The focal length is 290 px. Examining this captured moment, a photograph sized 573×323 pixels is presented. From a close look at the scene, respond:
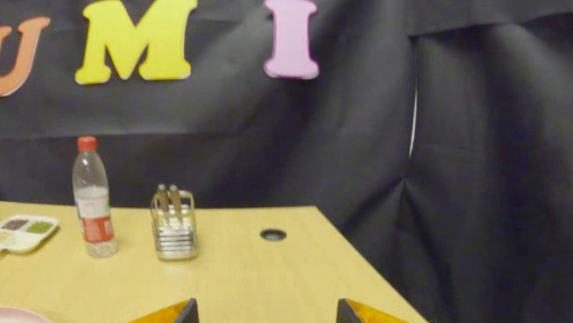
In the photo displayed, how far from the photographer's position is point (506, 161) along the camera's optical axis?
54.2 cm

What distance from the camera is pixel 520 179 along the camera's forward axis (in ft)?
1.654

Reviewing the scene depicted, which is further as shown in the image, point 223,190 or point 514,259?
point 223,190

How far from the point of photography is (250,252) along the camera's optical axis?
0.498 m

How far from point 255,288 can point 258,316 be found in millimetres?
67

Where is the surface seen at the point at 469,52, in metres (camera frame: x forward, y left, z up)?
(0.620, -0.509, 0.354)

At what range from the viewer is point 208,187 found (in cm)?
81.5

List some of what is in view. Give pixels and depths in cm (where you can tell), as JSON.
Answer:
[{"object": "pink round plate", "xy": [10, 320]}, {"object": "wooden counter", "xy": [253, 286], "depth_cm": 39.4}]

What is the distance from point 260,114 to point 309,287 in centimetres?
57.8

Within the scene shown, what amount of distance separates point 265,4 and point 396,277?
1123mm

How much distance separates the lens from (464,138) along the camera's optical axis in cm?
67.1

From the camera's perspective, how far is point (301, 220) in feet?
2.184

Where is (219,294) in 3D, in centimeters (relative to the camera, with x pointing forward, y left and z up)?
(36.5, 9.6, -21.9)

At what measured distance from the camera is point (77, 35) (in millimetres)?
610

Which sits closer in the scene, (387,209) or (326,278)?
(326,278)

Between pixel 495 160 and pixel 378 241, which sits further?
pixel 378 241

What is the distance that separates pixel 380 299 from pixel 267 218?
358 mm

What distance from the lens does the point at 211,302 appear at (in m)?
0.342
